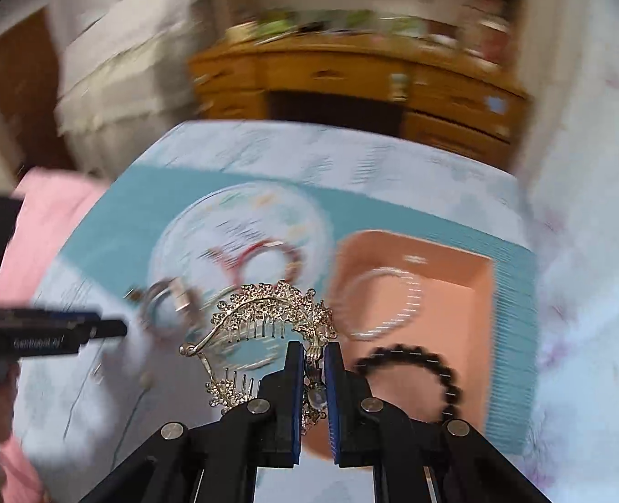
1. between the gold hair comb seen at <263, 308> and the spot at pixel <474, 310> which is further from camera
Use a full sentence.
Measured from the camera, the farther of the gold hair comb seen at <263, 308> and the spot at pixel <474, 310> is the spot at pixel <474, 310>.
2. What's the depth to the wooden dresser seen at <345, 80>? Use a full sentence.
The distance between the camera and the wooden dresser seen at <345, 80> comes out to 75.4 cm.
3. Find the depth of the peach box seen at <477, 299>. Use a full sentence.
From the lens, the peach box seen at <477, 299> is about 21.6 cm away.
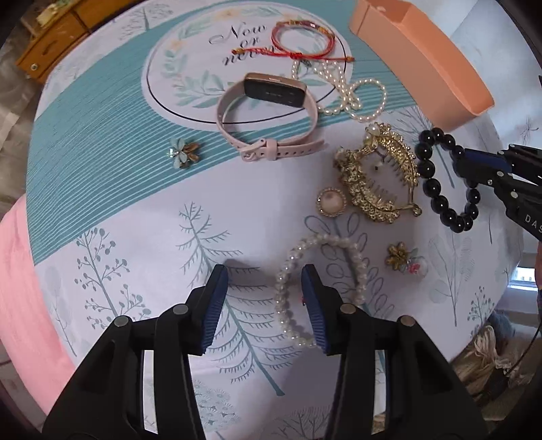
4. between the spot at pixel <256, 148> and the pink-strap watch seen at <267, 112> which is further from camera
Use a full sentence.
Measured from the camera, the farther of the spot at pixel <256, 148> and the pink-strap watch seen at <267, 112> is the pink-strap watch seen at <267, 112>.
5. What's the depth to the round pearl brooch seen at <331, 202>? Use a full sentence.
The distance between the camera and the round pearl brooch seen at <331, 202> comes out to 13.0 cm.
6. Find the depth of the spot at pixel <180, 145>. Use a full sentence.
From the lens, the spot at pixel <180, 145> is about 12.0 cm away.
